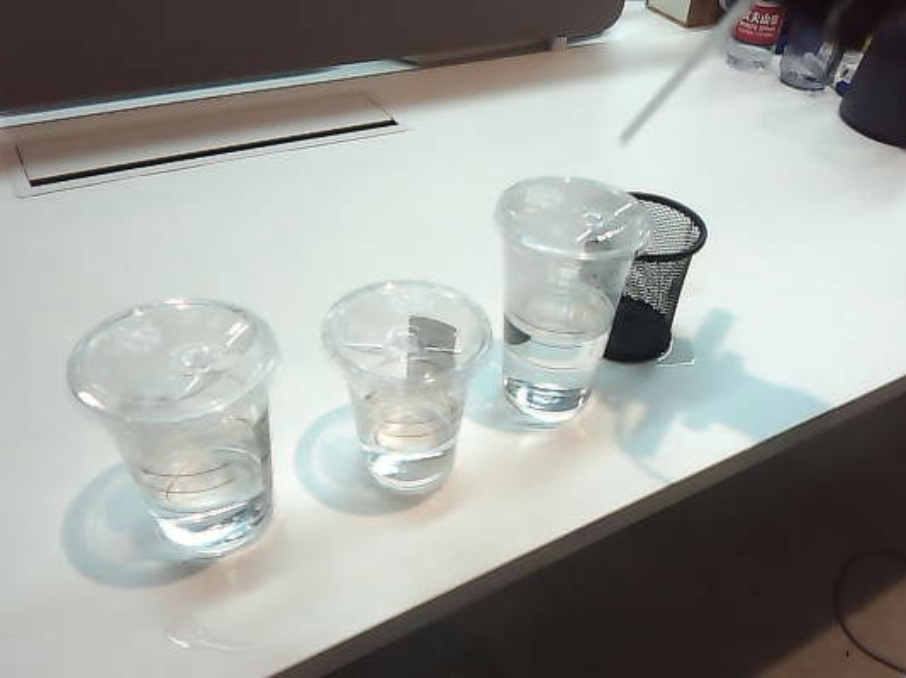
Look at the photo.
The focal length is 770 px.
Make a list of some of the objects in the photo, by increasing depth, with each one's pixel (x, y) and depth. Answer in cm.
- clear plastic cup: [180, 387]; 36.6 cm
- clear plastic cup: [408, 353]; 42.9 cm
- clear plastic cup: [570, 244]; 44.8 cm
- black mesh pen holder: [642, 329]; 57.9 cm
- plastic water bottle: [750, 44]; 109.1 cm

